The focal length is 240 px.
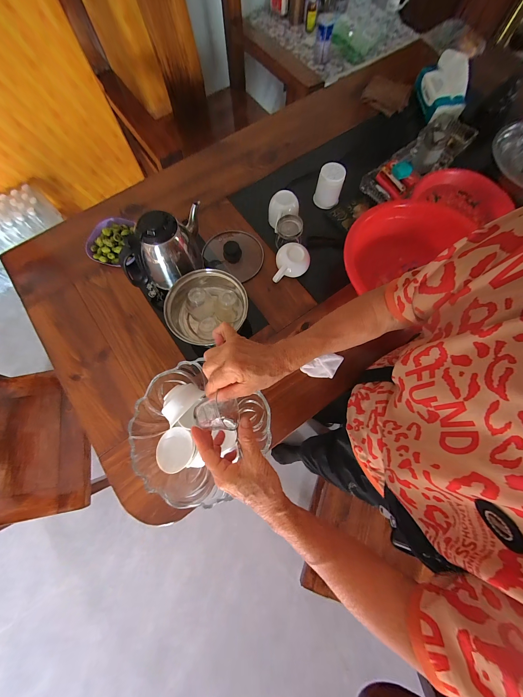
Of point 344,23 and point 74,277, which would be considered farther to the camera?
point 344,23

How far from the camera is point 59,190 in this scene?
1239mm

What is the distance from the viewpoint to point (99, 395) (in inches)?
20.51

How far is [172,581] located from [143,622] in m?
0.163

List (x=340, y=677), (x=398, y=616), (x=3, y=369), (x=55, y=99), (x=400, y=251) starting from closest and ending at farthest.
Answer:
(x=398, y=616) → (x=400, y=251) → (x=340, y=677) → (x=55, y=99) → (x=3, y=369)

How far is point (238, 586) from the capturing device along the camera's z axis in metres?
1.023

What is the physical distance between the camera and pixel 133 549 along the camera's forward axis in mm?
1051

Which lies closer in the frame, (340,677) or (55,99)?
(340,677)

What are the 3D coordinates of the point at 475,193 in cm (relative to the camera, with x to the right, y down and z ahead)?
(56.9, -41.2, 64.9)

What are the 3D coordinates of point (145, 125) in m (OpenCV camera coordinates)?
(-0.403, -0.773, 0.845)

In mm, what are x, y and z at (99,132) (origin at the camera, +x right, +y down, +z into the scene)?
(-761, -1010, 1143)

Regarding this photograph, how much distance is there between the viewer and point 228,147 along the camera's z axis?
686 millimetres

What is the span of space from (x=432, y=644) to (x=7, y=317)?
209.4cm

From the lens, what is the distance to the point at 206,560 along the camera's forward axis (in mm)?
1056

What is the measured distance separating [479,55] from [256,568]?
205.2 cm

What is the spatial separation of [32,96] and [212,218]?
1.063 meters

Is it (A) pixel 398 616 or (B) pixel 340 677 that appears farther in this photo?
(B) pixel 340 677

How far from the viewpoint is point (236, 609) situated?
0.980m

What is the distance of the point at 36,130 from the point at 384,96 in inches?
53.56

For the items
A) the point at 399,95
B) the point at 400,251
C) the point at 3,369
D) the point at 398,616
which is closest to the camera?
the point at 398,616

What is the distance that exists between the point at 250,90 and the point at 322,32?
51.8 cm

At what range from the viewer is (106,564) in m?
1.037

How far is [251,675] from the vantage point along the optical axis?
0.914 meters
